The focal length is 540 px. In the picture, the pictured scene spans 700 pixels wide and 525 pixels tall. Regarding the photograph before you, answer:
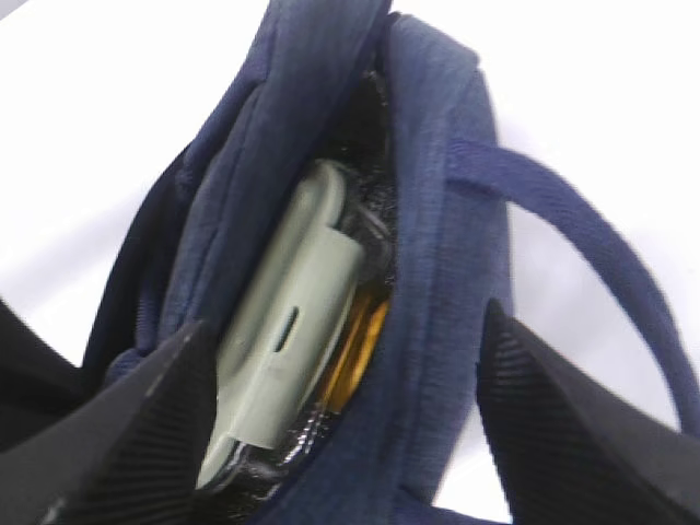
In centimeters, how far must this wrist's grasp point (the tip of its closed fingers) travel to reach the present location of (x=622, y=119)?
31.4

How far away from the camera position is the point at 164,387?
90mm

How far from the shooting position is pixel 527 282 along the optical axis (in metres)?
0.33

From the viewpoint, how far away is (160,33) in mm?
462

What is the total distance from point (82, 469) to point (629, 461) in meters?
0.07

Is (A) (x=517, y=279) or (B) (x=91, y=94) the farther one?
(B) (x=91, y=94)

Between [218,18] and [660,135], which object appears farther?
[218,18]

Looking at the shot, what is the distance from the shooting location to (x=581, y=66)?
1.237 feet

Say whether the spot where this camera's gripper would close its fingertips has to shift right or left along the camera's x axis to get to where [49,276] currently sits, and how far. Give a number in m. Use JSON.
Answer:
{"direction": "left", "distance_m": 0.216}

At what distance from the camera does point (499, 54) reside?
0.39 m

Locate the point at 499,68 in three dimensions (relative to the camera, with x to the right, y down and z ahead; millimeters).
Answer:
(106, -125, 389)

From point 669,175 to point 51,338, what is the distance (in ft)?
1.37

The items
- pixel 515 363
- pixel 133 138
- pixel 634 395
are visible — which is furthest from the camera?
pixel 133 138

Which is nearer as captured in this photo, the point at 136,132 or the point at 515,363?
the point at 515,363

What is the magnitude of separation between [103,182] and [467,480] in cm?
32.9

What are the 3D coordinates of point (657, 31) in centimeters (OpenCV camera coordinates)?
(21.3, -14.7, 37.7)

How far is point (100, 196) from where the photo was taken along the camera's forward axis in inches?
16.02

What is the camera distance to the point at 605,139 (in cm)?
35.3

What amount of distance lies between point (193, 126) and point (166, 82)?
55 mm

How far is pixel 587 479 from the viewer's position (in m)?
0.07

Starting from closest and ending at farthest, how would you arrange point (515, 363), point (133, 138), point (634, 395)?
1. point (515, 363)
2. point (634, 395)
3. point (133, 138)

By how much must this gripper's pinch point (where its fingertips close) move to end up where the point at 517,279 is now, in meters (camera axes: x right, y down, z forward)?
(0.102, -0.003, 0.207)

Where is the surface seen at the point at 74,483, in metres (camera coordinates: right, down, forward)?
(-0.032, 0.028, 0.062)

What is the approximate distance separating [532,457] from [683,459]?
1.14 inches

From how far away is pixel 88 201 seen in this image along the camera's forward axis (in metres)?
0.41

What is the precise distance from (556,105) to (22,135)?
41.8 cm

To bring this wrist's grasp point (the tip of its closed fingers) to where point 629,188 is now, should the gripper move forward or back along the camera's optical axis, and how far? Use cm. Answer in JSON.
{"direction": "forward", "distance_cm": 21.6}
